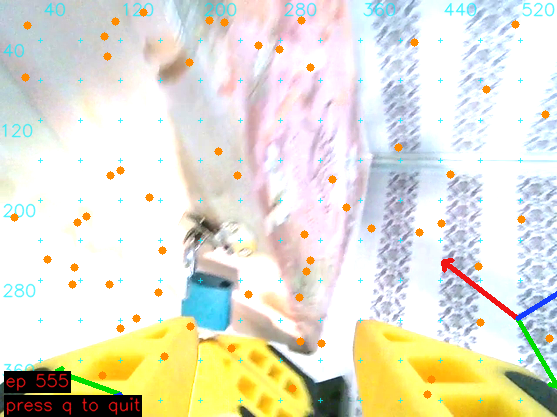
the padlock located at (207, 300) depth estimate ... 16.1 centimeters
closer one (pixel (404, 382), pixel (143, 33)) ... Pixel (404, 382)
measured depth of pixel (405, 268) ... 74.6 centimeters
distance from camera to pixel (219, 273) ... 16.9 centimeters
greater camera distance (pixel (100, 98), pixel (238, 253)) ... Pixel (238, 253)
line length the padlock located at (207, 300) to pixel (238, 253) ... 3.0 centimeters
